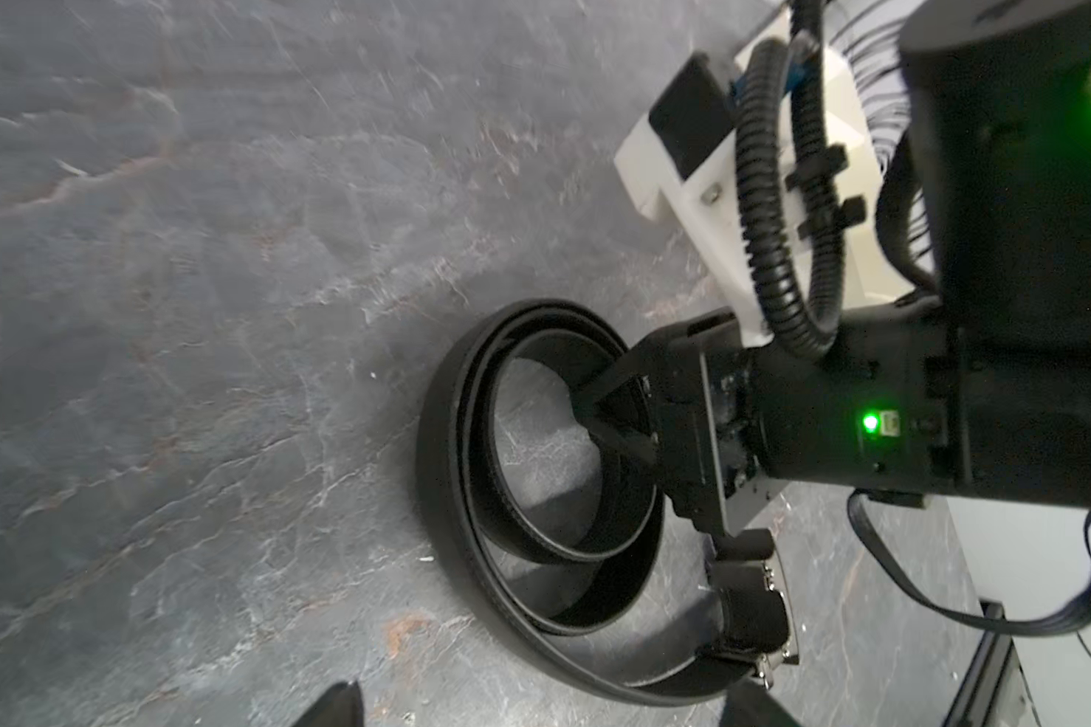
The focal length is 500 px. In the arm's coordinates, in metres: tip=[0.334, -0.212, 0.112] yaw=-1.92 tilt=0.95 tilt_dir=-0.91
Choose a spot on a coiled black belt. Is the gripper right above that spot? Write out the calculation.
Coiled black belt: pixel (553, 333)
Going straight down, the gripper lands at: (365, 642)
Gap right in the image ~ 0.065 m
Gap up in the image ~ 0.120 m
Image right, in the arm's axes = (cos(yaw), sin(yaw)) = (cos(-1.92), sin(-1.92)) = (-0.342, -0.940)
Image up, in the arm's axes = (-sin(yaw), cos(yaw)) = (0.940, -0.342)
Move = gap right * image right + gap up * image up = 0.065 * (-0.342, -0.940) + 0.120 * (0.940, -0.342) = (0.091, -0.102) m
Goal = tip + move = (0.334, -0.212) + (0.091, -0.102) = (0.425, -0.314) m
Length of the move = sqrt(0.091**2 + (-0.102)**2) = 0.137 m
Lined up (within 0.02 m)? 0.137 >= 0.02, so no
